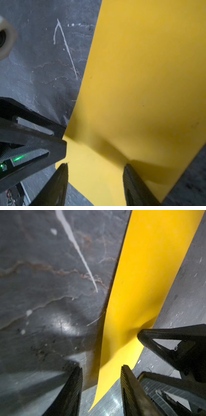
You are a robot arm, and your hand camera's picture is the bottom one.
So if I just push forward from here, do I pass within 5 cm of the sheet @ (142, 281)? No.
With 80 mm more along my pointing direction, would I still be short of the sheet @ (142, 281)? No.
